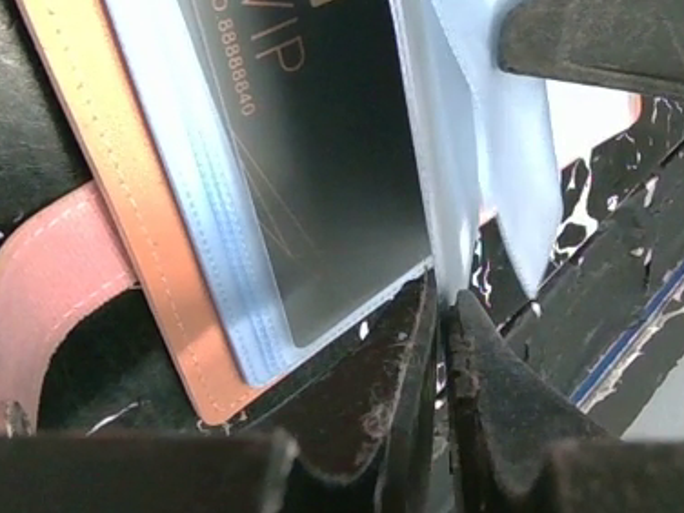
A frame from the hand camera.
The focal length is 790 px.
the surface at (584, 433) distance from lens (m) = 0.080
distance from camera to the surface at (432, 315) (m) = 0.133
the surface at (533, 51) to the surface at (408, 397) dist (m) = 0.085
the surface at (533, 51) distance to camera (m) = 0.150
